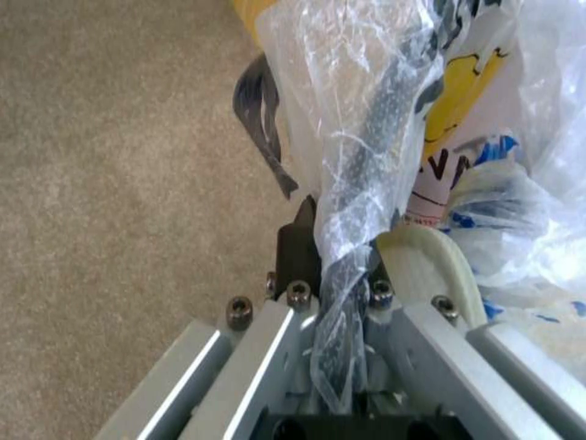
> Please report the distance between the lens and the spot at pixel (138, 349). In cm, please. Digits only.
35.9
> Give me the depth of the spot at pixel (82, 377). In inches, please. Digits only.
13.1
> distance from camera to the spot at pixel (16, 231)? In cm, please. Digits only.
35.3
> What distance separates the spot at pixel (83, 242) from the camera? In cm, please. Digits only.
37.3
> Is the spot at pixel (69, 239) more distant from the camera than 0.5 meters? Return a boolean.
False
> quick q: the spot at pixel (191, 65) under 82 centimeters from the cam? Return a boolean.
True
